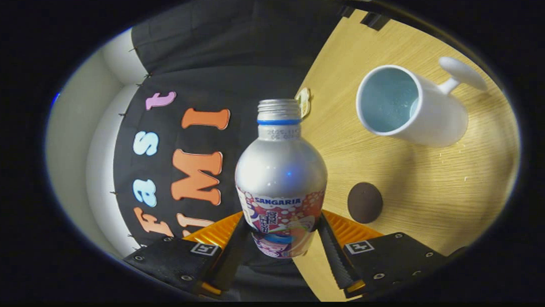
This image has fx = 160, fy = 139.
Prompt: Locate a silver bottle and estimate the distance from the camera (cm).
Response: [281, 179], 8.9 cm

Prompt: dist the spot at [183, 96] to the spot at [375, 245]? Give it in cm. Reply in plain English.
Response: Approximately 91.0 cm.

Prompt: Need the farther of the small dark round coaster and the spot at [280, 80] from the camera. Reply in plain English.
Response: The spot at [280, 80], I'd say.

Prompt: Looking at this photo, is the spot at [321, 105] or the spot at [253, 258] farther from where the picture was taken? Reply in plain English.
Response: That's the spot at [253, 258].

